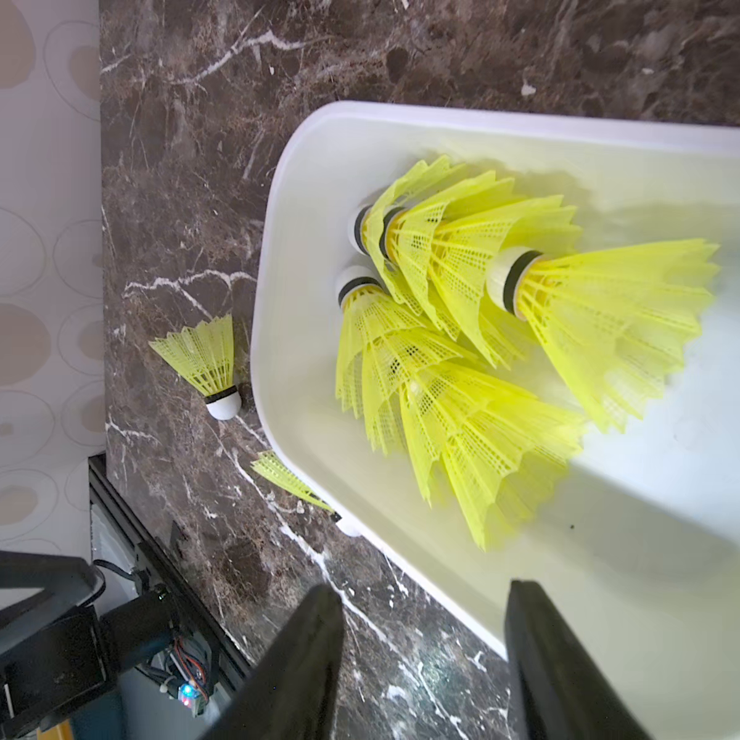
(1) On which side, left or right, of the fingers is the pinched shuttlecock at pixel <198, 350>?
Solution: Left
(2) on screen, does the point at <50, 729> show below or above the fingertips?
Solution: Below
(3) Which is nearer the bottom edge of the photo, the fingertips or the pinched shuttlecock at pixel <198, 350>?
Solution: The fingertips
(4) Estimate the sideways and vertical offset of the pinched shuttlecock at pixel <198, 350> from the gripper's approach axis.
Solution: Left: 18.1 centimetres, down: 4.7 centimetres
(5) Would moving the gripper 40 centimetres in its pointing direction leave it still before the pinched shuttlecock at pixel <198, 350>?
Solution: No
